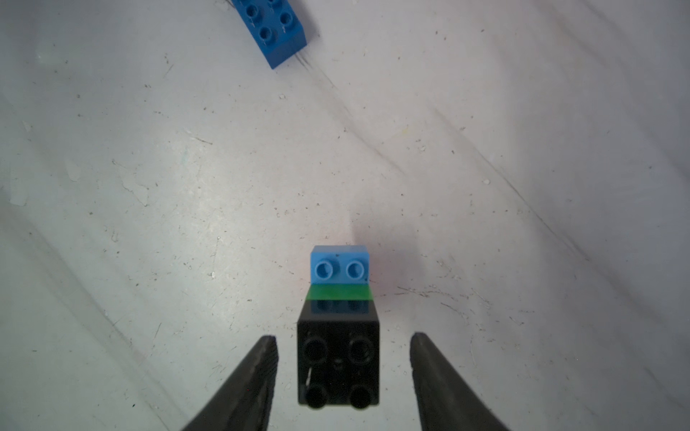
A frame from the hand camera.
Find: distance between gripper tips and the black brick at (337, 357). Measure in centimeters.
0.3
